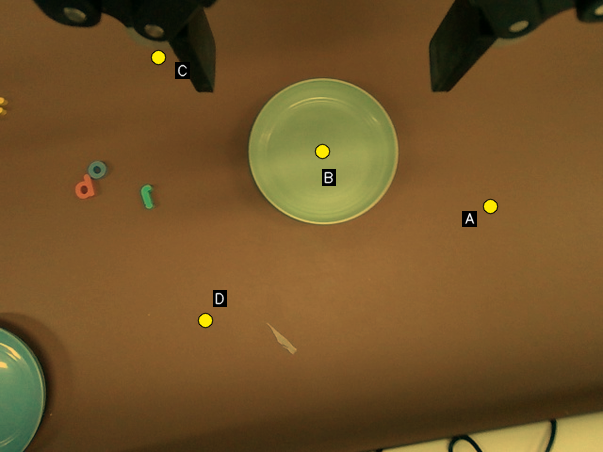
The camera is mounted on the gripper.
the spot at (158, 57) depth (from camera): 519 millimeters
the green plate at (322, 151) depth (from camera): 508 millimeters
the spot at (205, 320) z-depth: 495 millimeters
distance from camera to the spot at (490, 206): 508 millimeters
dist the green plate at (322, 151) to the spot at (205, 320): 281 millimeters
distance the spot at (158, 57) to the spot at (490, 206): 517 millimeters
